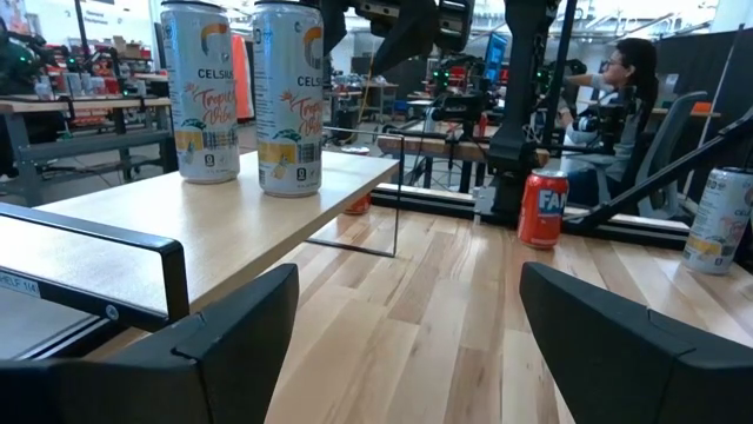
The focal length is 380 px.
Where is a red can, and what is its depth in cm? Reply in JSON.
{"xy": [545, 196], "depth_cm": 61.2}
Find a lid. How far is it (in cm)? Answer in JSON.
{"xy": [545, 172], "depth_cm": 62.9}
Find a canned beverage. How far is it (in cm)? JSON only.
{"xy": [722, 216], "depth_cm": 53.0}
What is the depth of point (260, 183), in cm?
34.6
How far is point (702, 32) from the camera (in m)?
3.44
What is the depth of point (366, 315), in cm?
42.9
